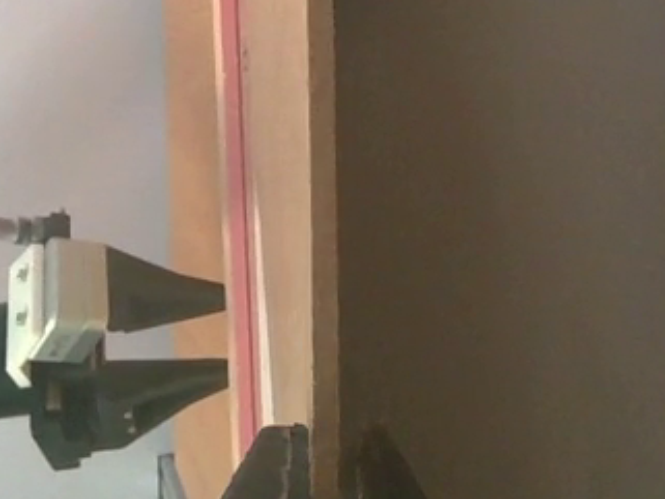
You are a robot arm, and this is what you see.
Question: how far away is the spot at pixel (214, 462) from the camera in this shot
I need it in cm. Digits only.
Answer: 56.2

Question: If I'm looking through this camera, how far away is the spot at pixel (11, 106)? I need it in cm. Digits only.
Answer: 66.9

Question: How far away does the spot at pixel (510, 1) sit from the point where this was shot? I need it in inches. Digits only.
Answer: 7.2

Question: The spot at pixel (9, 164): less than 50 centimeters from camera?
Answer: no

